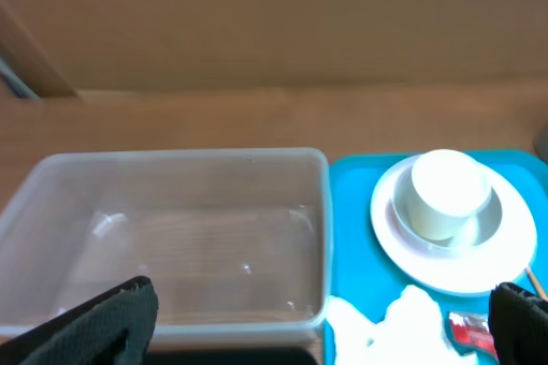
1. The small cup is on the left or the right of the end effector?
right
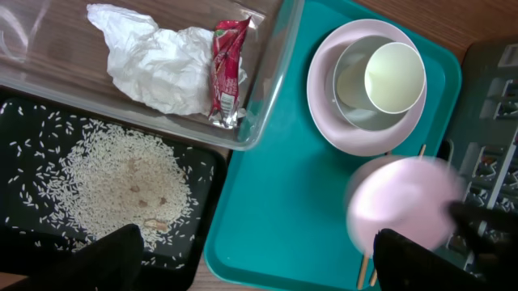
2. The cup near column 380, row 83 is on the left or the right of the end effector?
right
